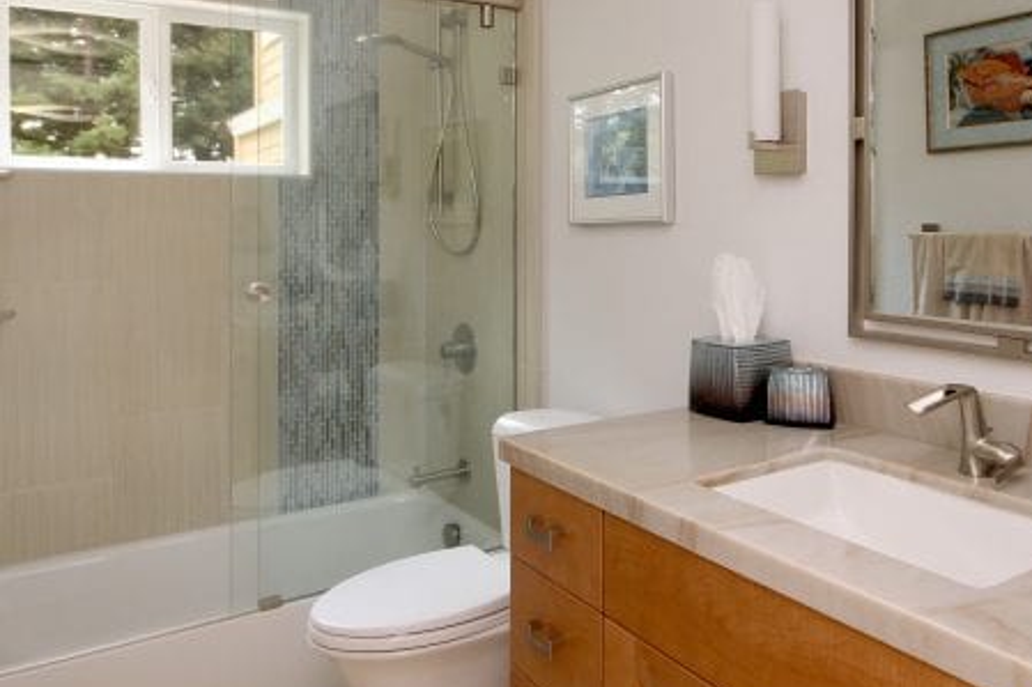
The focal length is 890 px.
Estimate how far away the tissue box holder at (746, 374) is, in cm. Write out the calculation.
Edge pixels: (689, 361), (792, 361)
Physical span ≈ 19.4 cm
Apparent span = 792 − 689 = 103 px
Distance = focal length × physical span / apparent span = 890 × 19.4 / 103 = 167.6 cm
